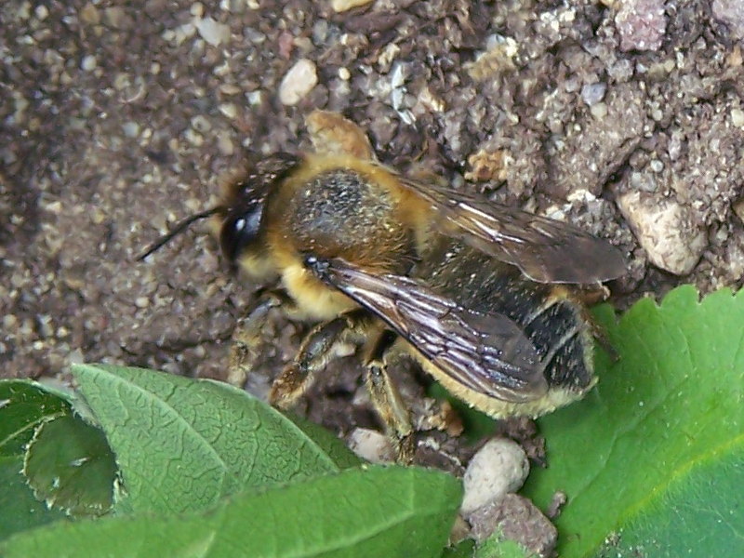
Camera-to-green leaf at pixel [192, 439] range (cm)? 4.9 centimetres
Range to the small pebble at pixel [664, 231] (cm)? 5.8 centimetres
how long is the thing, the bee at pixel [414, 279]
Give it in cm. 1.5 centimetres
What's the distance to the bee at pixel [414, 279] from the camera position (cm)? 5.3 centimetres
